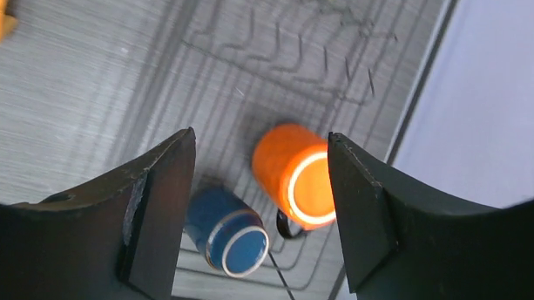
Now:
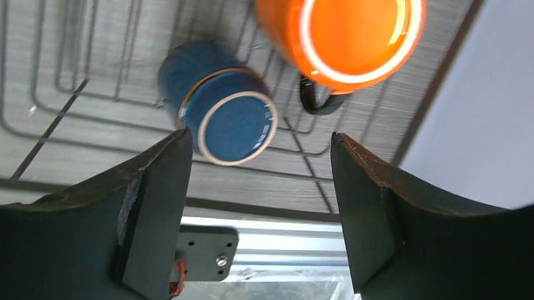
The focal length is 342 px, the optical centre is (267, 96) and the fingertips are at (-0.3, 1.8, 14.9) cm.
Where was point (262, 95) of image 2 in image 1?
[262, 229]
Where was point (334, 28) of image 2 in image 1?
[306, 189]
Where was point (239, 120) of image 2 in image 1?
[247, 246]
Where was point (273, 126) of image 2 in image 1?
[266, 248]
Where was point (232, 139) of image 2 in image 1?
[241, 258]
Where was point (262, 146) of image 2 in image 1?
[260, 263]
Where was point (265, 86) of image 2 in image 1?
[261, 220]
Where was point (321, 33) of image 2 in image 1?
[298, 190]
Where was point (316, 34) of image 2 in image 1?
[297, 193]
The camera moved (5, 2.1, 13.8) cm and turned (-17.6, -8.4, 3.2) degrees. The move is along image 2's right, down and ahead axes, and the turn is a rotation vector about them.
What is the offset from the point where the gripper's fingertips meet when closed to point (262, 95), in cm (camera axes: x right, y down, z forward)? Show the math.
Same point in image 1: (262, 229)
Lens distortion: small
Corrected for the turn = (262, 229) rotated by (17.6, 8.4, -3.2) degrees = (316, 117)
Disparity in x = 316 − 262 = 54 px
Pixels from centre = 316 − 267 = 49 px
Depth = (focal length × move right − pixels from centre × move ahead) / disparity = (342 × 5 − 49 × 13.8) / 54 = (1710 − 676.2) / 54 = 1033.8 / 54 = 19.1 cm
Right of the camera = (x − centre x) × depth / focal length = (262 − 267) × 19.1 / 342 = -0.3 cm
Down from the camera = (y − centre y) × depth / focal length = (95 − 96) × 19.1 / 342 = -0.1 cm
Offset = (right, down, depth) − fingertips = (-0.3, -0.1, 19.1) − (-0.3, 1.8, 14.9) = (0.0, -1.9, 4.2) cm
Would the fingertips close on that exact spot? no
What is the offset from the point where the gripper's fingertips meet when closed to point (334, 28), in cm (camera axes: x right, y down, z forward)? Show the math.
Same point in image 1: (306, 189)
Lens distortion: small
Corrected for the turn = (306, 189) rotated by (17.6, 8.4, -3.2) degrees = (358, 79)
Disparity in y = 79 − 28 = 51 px
Pixels from centre = 79 − 96 = -17 px
Depth = (focal length × move down − pixels from centre × move ahead) / disparity = (342 × 2.1 − (-17) × 13.8) / 51 = (718.2 − (-234.6)) / 51 = 952.8 / 51 = 18.7 cm
Right of the camera = (x − centre x) × depth / focal length = (334 − 267) × 18.7 / 342 = 3.7 cm
Down from the camera = (y − centre y) × depth / focal length = (28 − 96) × 18.7 / 342 = -3.7 cm
Offset = (right, down, depth) − fingertips = (3.7, -3.7, 18.7) − (-0.3, 1.8, 14.9) = (4.0, -5.5, 3.8) cm
Would the fingertips close on that exact spot? no
